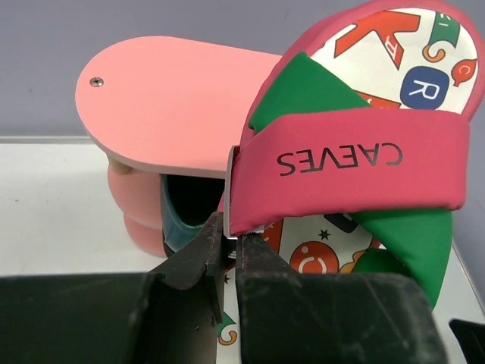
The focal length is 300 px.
### The red strap near [358, 159] won't move. To reach it, does the green strap near [417, 235] go up or down in the image?
Up.

### is the red strap near [358, 159] more than 0.6 inches across
Yep.

